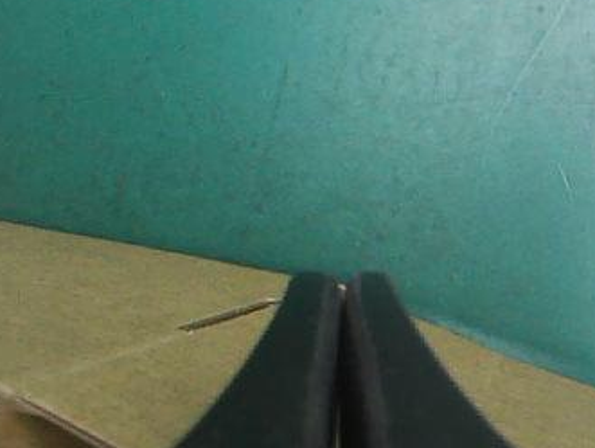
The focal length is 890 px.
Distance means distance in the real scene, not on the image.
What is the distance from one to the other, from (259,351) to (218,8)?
0.230m

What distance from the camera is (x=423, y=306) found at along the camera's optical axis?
301mm

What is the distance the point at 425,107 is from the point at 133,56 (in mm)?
107

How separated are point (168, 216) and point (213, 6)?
0.077m

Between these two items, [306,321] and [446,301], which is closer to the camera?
[306,321]

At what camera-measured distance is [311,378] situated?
9.3cm

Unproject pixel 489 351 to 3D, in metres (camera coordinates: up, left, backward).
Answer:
(-0.040, -0.061, -0.288)

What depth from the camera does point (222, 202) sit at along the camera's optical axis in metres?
0.316

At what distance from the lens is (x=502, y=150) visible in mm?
287

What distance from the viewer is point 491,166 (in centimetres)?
28.9

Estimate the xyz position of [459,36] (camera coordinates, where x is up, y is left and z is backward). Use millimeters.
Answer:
(61, -53, -286)

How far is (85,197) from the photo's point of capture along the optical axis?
33.0cm

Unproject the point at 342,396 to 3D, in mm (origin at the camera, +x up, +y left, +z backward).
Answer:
(-20, -5, -106)

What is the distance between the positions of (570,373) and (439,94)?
0.098 meters

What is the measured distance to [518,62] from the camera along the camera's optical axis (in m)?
0.282

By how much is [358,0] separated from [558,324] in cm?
12.4

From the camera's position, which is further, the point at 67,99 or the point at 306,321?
the point at 67,99

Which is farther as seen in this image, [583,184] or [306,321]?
[583,184]

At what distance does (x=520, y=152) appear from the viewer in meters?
0.285

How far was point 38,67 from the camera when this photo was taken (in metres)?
0.329
